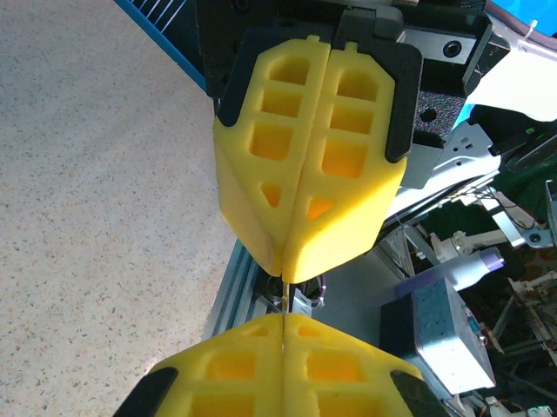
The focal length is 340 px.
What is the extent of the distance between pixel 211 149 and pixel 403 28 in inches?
20.02

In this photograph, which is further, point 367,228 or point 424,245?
point 424,245

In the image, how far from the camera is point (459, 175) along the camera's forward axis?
41.7 cm

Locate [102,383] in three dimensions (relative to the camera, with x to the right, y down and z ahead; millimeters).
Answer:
(-147, 146, 279)

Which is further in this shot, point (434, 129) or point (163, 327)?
point (163, 327)

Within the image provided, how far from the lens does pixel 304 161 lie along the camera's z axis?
0.083 meters

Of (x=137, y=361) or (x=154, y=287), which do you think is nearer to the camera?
(x=137, y=361)

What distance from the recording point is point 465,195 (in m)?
0.738

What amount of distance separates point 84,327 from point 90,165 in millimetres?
184

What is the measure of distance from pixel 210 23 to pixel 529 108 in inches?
12.98

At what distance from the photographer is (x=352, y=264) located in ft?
2.527

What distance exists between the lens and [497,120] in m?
0.402

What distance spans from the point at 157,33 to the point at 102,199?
45.5cm

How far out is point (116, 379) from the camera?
0.946 ft

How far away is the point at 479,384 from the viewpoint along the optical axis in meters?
0.588

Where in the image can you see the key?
[284,299]

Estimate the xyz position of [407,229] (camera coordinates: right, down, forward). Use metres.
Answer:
(0.488, 0.082, 1.277)

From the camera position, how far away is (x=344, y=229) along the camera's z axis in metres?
0.082
